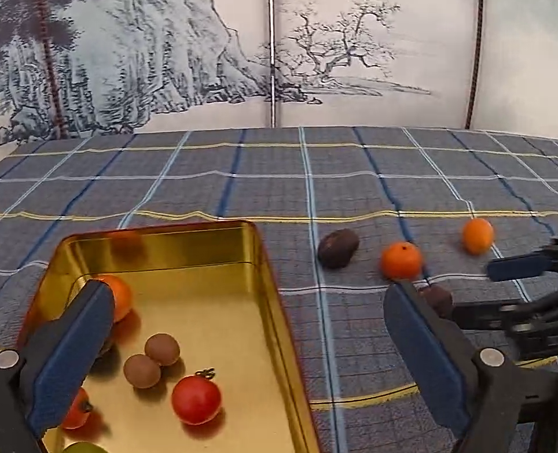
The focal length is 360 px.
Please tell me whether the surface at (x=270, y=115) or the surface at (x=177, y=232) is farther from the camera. The surface at (x=270, y=115)
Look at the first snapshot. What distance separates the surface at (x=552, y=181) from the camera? 48.0 cm
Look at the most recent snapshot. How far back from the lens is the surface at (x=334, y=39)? 67.5 cm
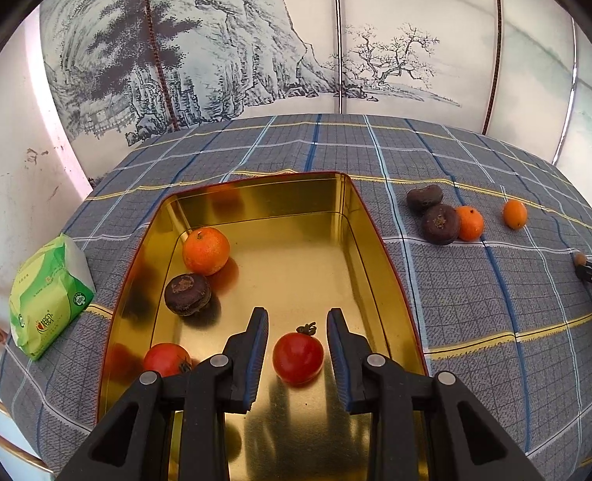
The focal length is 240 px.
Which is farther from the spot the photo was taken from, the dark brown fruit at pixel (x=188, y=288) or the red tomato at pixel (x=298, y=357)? The dark brown fruit
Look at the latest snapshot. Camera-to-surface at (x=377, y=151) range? 34.8 cm
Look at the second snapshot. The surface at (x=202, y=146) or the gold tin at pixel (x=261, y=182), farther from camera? The surface at (x=202, y=146)
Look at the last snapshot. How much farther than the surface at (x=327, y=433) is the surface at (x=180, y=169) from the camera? 24.4 cm
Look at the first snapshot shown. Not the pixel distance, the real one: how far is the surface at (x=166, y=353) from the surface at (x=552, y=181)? 62.5 cm
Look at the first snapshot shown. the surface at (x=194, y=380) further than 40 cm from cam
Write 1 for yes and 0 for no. 0
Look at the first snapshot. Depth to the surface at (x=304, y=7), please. 63.3 cm
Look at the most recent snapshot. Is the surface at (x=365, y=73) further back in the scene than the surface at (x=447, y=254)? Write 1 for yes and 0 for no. 1
